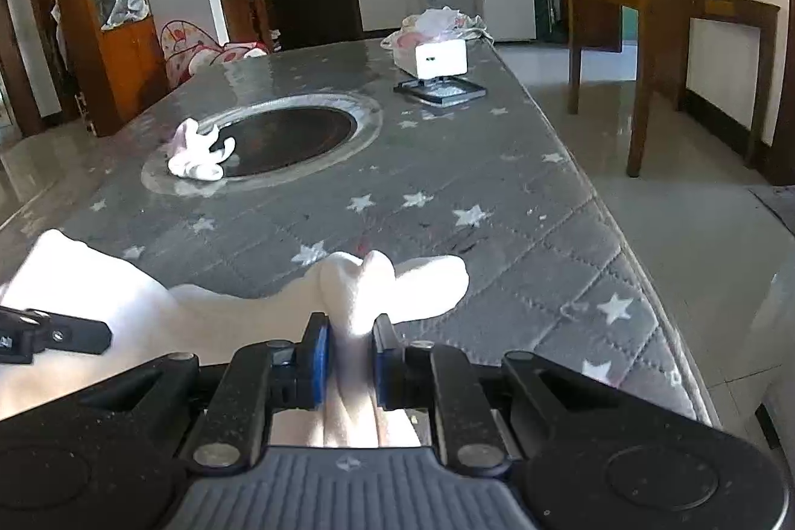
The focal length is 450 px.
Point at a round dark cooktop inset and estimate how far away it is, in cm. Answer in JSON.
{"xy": [272, 139], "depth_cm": 54.7}
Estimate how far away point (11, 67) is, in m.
3.563
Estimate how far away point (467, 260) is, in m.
0.288
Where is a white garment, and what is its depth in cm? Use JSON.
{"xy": [61, 276], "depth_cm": 20.9}
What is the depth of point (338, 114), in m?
0.582
